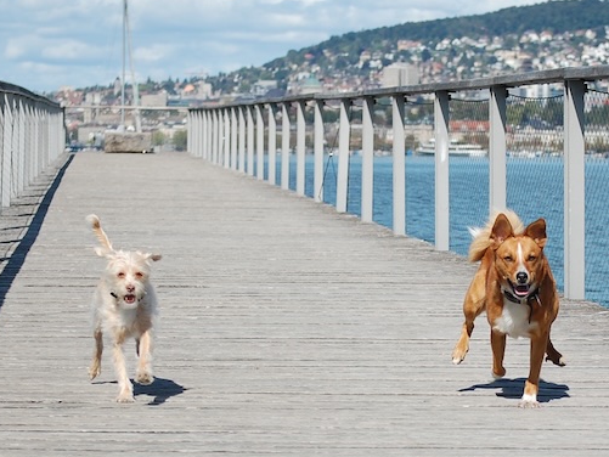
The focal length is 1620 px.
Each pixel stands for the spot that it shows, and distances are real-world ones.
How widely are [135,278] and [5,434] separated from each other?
1119 millimetres

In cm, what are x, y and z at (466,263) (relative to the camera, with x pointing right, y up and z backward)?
(128, -27, -1280)

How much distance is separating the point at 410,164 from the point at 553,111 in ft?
17.9

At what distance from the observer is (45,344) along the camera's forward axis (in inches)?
328

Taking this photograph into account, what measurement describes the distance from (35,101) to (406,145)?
1086 centimetres

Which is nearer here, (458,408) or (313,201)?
(458,408)

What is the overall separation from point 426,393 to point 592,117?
4.09 m

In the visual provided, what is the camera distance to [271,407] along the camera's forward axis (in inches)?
259

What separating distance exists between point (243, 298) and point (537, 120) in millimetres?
3312

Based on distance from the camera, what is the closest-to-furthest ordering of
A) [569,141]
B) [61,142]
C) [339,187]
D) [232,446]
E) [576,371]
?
[232,446] → [576,371] → [569,141] → [339,187] → [61,142]

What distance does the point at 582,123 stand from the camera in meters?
10.3

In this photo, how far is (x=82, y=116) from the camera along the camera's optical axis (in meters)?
70.8

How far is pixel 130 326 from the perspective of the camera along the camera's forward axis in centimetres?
697

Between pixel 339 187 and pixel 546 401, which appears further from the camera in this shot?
pixel 339 187

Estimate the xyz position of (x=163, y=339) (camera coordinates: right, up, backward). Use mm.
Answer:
(-744, -588, -8617)

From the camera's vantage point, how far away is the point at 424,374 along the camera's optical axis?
7438mm

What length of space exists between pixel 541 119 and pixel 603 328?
3619 mm

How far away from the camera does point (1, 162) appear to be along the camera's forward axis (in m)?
16.8

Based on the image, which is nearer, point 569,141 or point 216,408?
point 216,408

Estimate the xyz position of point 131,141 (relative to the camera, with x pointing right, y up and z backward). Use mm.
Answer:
(-5382, 2715, -51077)

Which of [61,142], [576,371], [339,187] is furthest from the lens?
[61,142]

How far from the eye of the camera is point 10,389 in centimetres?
693

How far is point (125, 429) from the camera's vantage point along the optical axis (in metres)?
6.11
